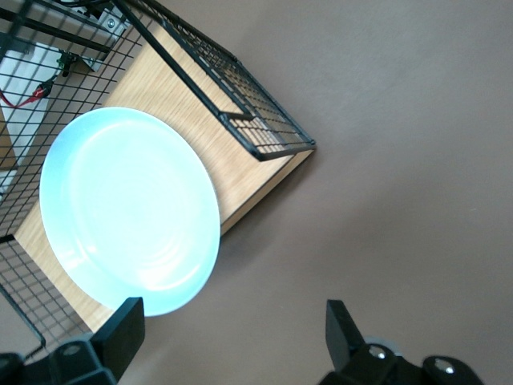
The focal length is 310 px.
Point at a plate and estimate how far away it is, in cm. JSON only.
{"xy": [131, 210], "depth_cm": 28.9}
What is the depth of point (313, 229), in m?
0.413
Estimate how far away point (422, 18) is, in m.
0.335
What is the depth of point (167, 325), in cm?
51.6
